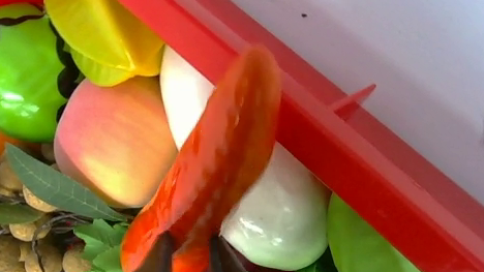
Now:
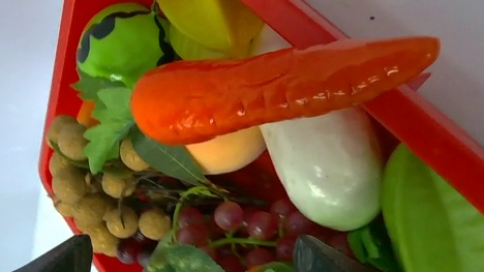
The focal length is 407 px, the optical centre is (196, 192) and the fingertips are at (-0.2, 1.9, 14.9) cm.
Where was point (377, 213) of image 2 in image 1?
[324, 251]
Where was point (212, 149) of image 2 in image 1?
[127, 182]
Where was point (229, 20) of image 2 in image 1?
[126, 31]
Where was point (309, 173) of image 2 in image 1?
[242, 214]
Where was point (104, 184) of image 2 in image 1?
[12, 229]
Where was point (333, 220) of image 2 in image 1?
[275, 261]
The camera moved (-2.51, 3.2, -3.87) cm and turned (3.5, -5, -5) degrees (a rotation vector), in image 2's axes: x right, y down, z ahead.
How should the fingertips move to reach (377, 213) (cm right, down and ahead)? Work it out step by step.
Same point in image 1: (324, 251)
Lens distortion: small
Corrected for the turn = (324, 251) rotated by (-3.5, 5, 5) degrees = (359, 292)
Shift in y = 292 - 213 = 79 px
Pixels from centre = 292 - 192 = 100 px
Depth = (focal length × move down - pixels from centre × move ahead) / shift = (407 × 3.2 - 100 × (-3.87)) / 79 = (1302.4 - (-387)) / 79 = 1689.4 / 79 = 21.4 cm
Right of the camera = (x - centre x) × depth / focal length = (377 - 196) × 21.4 / 407 = 9.5 cm
Down from the camera = (y - centre y) × depth / focal length = (213 - 192) × 21.4 / 407 = 1.1 cm
From the fingertips = (right, down, depth) - fingertips = (9.5, 1.1, 21.4) - (-0.2, 1.9, 14.9) = (9.7, -0.8, 6.5) cm
Would closing now pinch that exact spot? no
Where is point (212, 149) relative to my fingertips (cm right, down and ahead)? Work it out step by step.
Same point in image 1: (127, 182)
Lens distortion: small
Corrected for the turn = (127, 182) rotated by (-3.5, 5, 5) degrees = (163, 202)
Shift in y = 202 - 149 = 53 px
Pixels from centre = 202 - 192 = 10 px
Depth = (focal length × move down - pixels from centre × move ahead) / shift = (407 × 3.2 - 10 × (-3.87)) / 53 = (1302.4 - (-38.7)) / 53 = 1341.1 / 53 = 25.3 cm
Right of the camera = (x - centre x) × depth / focal length = (212 - 196) × 25.3 / 407 = 1.0 cm
Down from the camera = (y - centre y) × depth / focal length = (149 - 192) × 25.3 / 407 = -2.7 cm
From the fingertips = (right, down, depth) - fingertips = (1.0, -2.7, 25.3) - (-0.2, 1.9, 14.9) = (1.2, -4.6, 10.4) cm
Would closing now pinch that exact spot? no
